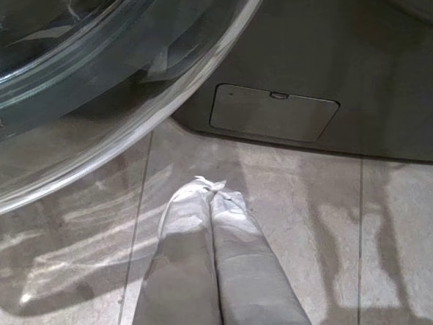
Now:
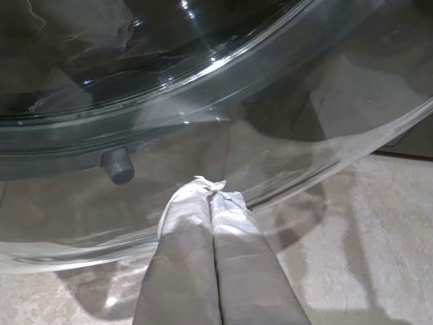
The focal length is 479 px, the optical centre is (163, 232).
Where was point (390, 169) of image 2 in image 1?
[316, 165]
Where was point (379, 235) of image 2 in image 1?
[300, 232]
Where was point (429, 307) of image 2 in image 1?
[347, 304]
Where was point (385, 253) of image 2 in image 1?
[306, 250]
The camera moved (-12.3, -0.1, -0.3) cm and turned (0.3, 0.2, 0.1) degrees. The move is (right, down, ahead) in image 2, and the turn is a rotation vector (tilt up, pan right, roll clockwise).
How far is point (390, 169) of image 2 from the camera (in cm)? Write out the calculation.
Match in image 1: (316, 165)
Lens distortion: small
Corrected for the turn = (316, 165) rotated by (-0.3, -0.2, -0.1) degrees = (314, 167)
Shift in x = 314 − 390 = -76 px
Pixels from centre = 314 − 163 = 151 px
Depth = (focal length × move right − pixels from centre × move ahead) / shift = (479 × (-12.3) − 151 × (-0.3)) / (-76) = (-5891.7 − (-45.3)) / (-76) = -5846.4 / (-76) = 76.9 cm
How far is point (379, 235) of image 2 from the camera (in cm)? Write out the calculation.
Match in image 1: (300, 232)
Lens distortion: small
Corrected for the turn = (300, 232) rotated by (-0.3, -0.2, -0.1) degrees = (298, 234)
Shift in x = 298 − 379 = -81 px
Pixels from centre = 298 − 163 = 135 px
Depth = (focal length × move right − pixels from centre × move ahead) / shift = (479 × (-12.3) − 135 × (-0.3)) / (-81) = (-5891.7 − (-40.5)) / (-81) = -5851.2 / (-81) = 72.2 cm
